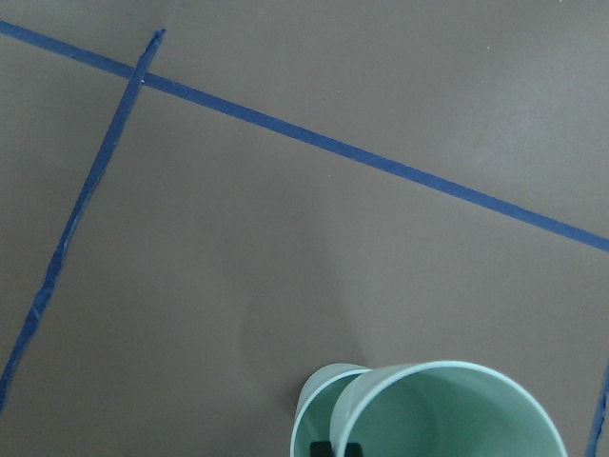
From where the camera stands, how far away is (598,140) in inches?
13.55

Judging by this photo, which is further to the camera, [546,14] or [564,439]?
[546,14]

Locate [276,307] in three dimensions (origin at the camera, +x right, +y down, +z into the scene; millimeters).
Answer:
(-20, 55, 313)

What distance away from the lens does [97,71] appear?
0.320 m

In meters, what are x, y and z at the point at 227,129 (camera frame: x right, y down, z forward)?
(-0.056, -0.074, 0.324)

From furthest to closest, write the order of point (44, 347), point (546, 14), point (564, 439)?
point (546, 14)
point (564, 439)
point (44, 347)

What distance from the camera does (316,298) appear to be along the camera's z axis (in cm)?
31.6

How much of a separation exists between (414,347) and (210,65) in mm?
255

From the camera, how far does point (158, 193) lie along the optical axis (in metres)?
0.315

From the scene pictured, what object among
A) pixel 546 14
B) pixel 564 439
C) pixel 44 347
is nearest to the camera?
pixel 44 347

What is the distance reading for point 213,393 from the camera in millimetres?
304

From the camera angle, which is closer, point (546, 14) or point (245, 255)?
point (245, 255)

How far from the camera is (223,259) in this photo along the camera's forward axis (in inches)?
12.35

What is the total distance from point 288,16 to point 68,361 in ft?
0.963

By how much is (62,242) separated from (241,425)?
0.579 ft

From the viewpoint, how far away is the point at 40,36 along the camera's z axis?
320mm

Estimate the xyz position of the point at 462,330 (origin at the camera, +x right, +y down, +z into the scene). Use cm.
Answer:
(11.5, 7.3, 32.1)

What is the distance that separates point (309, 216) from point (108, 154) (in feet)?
0.495

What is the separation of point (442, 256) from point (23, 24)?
0.350 m

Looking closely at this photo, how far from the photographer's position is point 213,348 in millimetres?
307

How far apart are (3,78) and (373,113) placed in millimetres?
269

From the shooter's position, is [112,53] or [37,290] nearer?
[37,290]

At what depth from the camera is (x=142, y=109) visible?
320 mm
